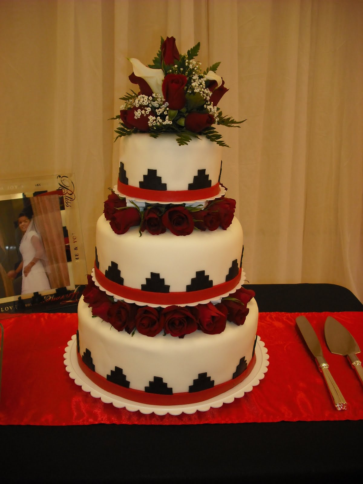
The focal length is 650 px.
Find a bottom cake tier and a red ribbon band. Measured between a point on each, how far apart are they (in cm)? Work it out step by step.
Bottom cake tier: pixel (165, 359), depth ≈ 109.3 cm
Red ribbon band: pixel (164, 398), depth ≈ 111.4 cm
Difference in the image plane ≈ 7.0 cm
Depth difference = 111.4 - 109.3 = 2.1 cm
Total distance = √(difference in the image plane² + depth difference²) = √(7.0² + 2.1²) = 7.3 cm
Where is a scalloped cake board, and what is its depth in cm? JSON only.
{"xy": [165, 410], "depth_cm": 110.0}
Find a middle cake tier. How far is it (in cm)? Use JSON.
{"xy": [168, 265], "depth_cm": 108.5}
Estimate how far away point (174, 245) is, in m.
1.08
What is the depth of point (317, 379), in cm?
119.5
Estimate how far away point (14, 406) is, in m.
1.12
